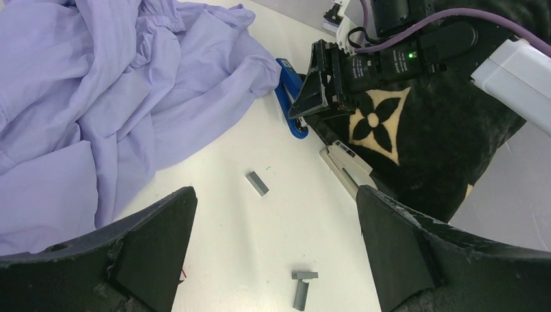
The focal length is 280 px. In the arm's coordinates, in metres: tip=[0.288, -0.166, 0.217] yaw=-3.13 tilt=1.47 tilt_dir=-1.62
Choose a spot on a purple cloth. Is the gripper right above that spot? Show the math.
Purple cloth: pixel (134, 75)
Where the gripper would land: (170, 263)
Gap right in the image ≈ -0.089 m
Gap up in the image ≈ 0.157 m
Image right, in the arm's axes = (cos(yaw), sin(yaw)) = (cos(-3.13), sin(-3.13)) = (-1.000, -0.012)
Image up, in the arm's axes = (-sin(yaw), cos(yaw)) = (0.012, -1.000)
Move = gap right × image right + gap up × image up = -0.089 × (-1.000, -0.012) + 0.157 × (0.012, -1.000) = (0.091, -0.156) m
New position = tip + move = (0.288, -0.166) + (0.091, -0.156) = (0.379, -0.322) m
Distance to move = √(0.091² + (-0.156)²) = 0.181 m
Lined up (within 0.02 m)? 0.181 ≥ 0.02, so no
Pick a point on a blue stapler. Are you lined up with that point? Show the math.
Blue stapler: pixel (290, 86)
Where the gripper would land: (170, 263)
Gap right in the image ≈ 0.133 m
Gap up in the image ≈ 0.301 m
Image right, in the arm's axes = (cos(yaw), sin(yaw)) = (cos(-3.13), sin(-3.13)) = (-1.000, -0.012)
Image up, in the arm's axes = (-sin(yaw), cos(yaw)) = (0.012, -1.000)
Move = gap right × image right + gap up × image up = 0.133 × (-1.000, -0.012) + 0.301 × (0.012, -1.000) = (-0.129, -0.303) m
New position = tip + move = (0.288, -0.166) + (-0.129, -0.303) = (0.159, -0.469) m
Distance to move = √((-0.129)² + (-0.303)²) = 0.329 m
Lined up (within 0.02 m)? 0.329 ≥ 0.02, so no
